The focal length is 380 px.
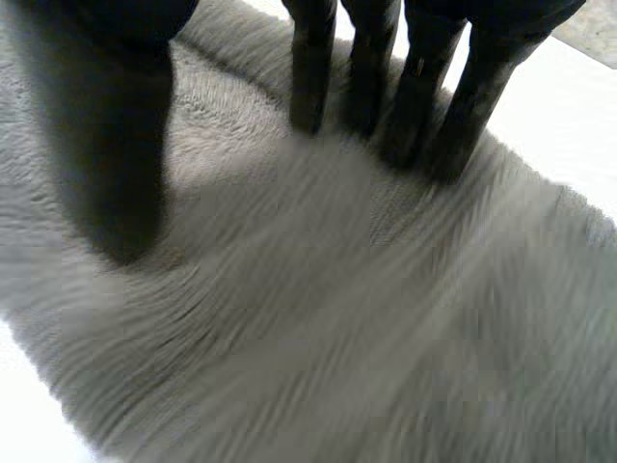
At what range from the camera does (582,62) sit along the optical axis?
1.469 feet

